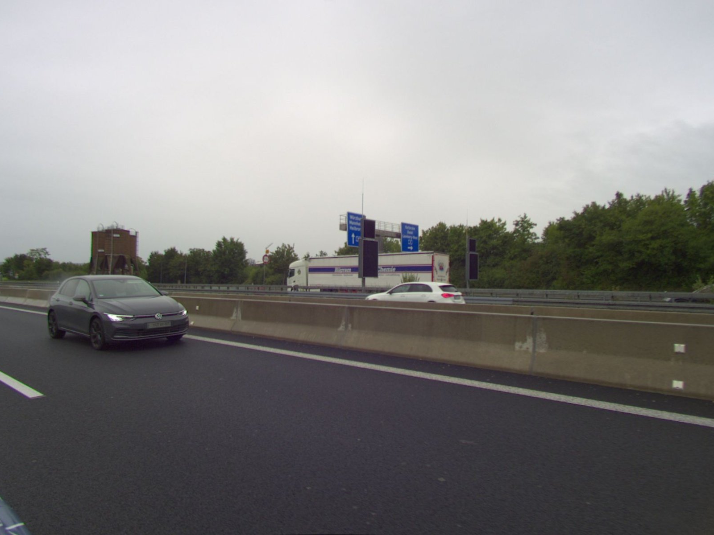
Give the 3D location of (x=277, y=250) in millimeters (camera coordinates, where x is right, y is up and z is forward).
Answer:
(-14052, 2962, 77458)

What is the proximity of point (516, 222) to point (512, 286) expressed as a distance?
32.3ft

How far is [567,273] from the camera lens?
54023mm

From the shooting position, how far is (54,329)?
32.3ft

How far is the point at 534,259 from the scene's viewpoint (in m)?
58.2

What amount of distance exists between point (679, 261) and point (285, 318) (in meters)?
46.9

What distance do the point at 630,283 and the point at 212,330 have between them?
49.5 m

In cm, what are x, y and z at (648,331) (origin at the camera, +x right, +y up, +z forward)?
(357, -77, 569)

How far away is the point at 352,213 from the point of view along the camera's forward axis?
46.5 m

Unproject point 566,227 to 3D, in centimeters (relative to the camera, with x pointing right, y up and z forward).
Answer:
(2453, 455, 5368)

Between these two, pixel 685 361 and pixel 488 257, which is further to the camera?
pixel 488 257

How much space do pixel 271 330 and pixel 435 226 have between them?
224 feet

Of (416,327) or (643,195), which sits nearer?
(416,327)

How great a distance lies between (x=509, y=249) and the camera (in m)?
63.3

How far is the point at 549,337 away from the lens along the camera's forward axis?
6376mm

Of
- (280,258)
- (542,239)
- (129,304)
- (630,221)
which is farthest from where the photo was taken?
(280,258)

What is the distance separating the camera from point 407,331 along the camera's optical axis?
308 inches

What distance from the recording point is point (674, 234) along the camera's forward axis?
4413 cm

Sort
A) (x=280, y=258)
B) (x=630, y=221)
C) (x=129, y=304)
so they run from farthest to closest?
(x=280, y=258), (x=630, y=221), (x=129, y=304)

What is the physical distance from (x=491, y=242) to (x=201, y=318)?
58198mm

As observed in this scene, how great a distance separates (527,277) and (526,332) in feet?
178

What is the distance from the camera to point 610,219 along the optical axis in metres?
50.7
